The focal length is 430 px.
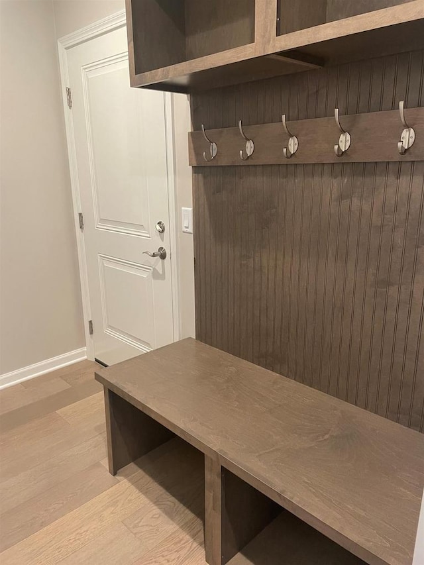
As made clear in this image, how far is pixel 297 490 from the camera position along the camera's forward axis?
121cm

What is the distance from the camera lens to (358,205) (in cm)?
145

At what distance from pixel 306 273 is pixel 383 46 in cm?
78

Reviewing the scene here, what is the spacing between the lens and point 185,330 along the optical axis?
2.36 m

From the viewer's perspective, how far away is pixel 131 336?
9.10 ft

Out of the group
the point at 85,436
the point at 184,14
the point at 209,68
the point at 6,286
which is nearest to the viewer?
the point at 209,68

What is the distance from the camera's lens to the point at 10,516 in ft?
5.92

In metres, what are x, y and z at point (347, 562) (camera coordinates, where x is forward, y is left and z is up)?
(1.55, -0.49, -1.00)

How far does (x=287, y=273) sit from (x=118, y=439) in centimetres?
111

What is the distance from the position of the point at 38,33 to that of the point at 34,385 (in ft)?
7.27

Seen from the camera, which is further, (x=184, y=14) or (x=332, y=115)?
(x=184, y=14)

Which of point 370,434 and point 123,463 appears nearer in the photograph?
point 370,434

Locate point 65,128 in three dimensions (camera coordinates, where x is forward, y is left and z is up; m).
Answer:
(2.82, 0.96, 1.01)

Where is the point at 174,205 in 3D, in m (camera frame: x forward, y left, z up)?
(2.22, 0.19, 0.40)

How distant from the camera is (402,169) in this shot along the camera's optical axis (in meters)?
1.33

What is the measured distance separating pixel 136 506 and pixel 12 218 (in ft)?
6.08

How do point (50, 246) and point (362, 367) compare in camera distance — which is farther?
point (50, 246)

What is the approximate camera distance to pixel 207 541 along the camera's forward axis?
5.14ft

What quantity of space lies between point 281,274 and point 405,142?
666 mm

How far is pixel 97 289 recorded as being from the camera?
9.72 ft

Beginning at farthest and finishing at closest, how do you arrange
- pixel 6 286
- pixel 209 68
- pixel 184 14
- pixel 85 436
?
pixel 6 286, pixel 85 436, pixel 184 14, pixel 209 68

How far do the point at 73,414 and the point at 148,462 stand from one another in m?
0.65

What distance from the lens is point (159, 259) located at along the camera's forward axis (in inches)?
94.5
